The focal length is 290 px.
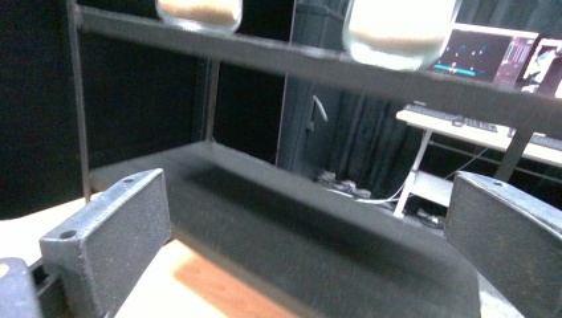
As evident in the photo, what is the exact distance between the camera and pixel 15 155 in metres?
0.861

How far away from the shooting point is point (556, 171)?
128.3cm

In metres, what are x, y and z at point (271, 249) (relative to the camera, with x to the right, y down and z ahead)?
(-0.008, 0.072, 0.229)

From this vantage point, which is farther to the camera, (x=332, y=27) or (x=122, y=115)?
(x=332, y=27)

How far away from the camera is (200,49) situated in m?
0.179

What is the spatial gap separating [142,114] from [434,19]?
3.799 feet

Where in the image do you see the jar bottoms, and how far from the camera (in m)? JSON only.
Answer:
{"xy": [398, 33], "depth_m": 0.143}

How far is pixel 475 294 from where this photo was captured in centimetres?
21.8

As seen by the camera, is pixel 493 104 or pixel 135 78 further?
pixel 135 78

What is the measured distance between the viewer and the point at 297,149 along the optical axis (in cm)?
164.4

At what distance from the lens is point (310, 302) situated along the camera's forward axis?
18.8 cm

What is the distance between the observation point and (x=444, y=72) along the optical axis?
1504 millimetres

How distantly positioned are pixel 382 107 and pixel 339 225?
1694 millimetres

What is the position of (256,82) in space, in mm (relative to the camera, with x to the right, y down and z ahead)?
(-119, -376, 1426)

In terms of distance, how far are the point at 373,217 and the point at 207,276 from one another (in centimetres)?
23.7

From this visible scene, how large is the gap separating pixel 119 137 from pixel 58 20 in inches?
16.12

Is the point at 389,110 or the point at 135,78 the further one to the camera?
the point at 389,110

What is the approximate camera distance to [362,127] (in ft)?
6.338
